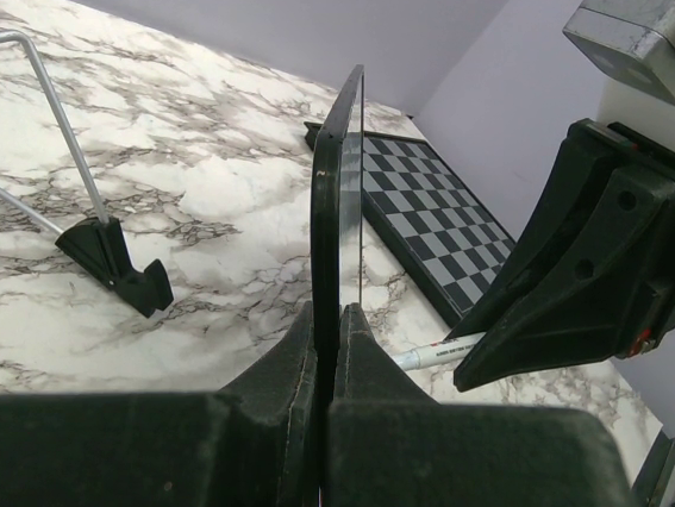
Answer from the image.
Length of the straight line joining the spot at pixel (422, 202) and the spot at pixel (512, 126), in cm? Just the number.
33.8
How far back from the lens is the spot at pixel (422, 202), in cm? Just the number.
62.8
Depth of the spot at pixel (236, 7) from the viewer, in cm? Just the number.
61.3
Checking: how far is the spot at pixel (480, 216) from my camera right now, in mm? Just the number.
730
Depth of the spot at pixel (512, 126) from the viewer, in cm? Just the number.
84.0
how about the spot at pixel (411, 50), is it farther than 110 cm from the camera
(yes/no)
No
